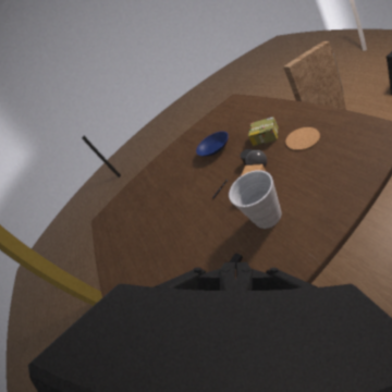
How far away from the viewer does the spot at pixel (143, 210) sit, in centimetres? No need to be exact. 80
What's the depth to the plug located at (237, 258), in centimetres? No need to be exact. 44
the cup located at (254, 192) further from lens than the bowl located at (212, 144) No
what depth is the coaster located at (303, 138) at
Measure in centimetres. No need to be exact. 57
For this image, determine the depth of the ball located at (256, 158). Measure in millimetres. 553
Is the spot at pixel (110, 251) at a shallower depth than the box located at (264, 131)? No
